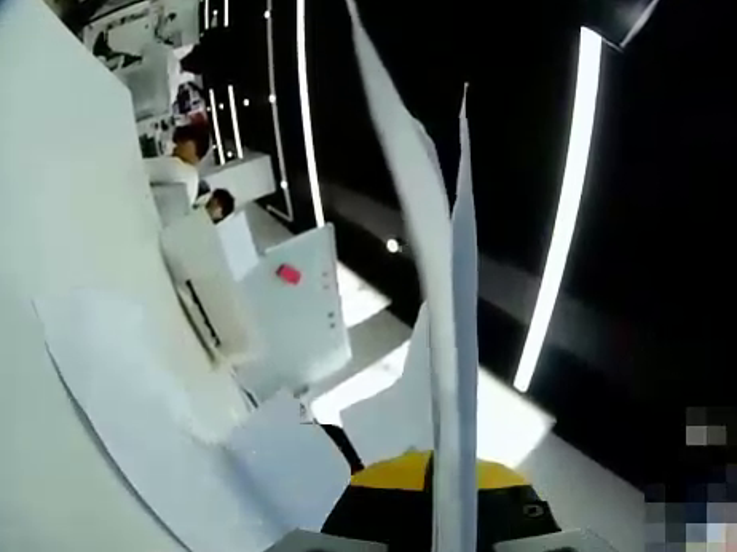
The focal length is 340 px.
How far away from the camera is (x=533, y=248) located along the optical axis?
99.33 inches

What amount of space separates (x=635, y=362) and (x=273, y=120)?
19.522ft

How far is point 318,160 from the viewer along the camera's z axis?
456.4 cm

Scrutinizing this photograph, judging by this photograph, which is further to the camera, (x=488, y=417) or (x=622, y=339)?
(x=488, y=417)

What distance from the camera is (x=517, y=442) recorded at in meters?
2.566

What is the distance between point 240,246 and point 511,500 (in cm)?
115.5

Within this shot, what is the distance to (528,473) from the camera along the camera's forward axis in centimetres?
227.6

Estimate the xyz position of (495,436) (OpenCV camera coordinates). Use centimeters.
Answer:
(112.4, 147.4, 266.3)

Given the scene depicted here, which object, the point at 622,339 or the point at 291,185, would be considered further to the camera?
the point at 291,185

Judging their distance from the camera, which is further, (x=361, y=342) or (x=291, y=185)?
(x=291, y=185)

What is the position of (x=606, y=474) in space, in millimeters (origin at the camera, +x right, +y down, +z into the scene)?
(2093, 1811, 2065)

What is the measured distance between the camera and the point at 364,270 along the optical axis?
4776mm

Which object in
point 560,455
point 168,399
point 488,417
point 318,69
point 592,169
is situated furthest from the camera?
point 318,69

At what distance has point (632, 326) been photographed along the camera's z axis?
6.488 ft

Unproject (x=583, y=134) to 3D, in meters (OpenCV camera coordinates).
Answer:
(1.149, -0.825, 1.472)

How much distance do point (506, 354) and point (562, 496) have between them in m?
1.593

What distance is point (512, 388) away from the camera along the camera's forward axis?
10.229 feet

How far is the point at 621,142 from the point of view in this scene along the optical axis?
160.4cm

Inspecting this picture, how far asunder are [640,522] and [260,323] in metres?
3.310

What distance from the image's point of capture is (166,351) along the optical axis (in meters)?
0.334

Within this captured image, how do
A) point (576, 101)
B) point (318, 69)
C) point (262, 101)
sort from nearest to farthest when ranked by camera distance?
point (576, 101) → point (318, 69) → point (262, 101)

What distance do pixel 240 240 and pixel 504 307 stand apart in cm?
260.9

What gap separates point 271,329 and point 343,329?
1.451 feet
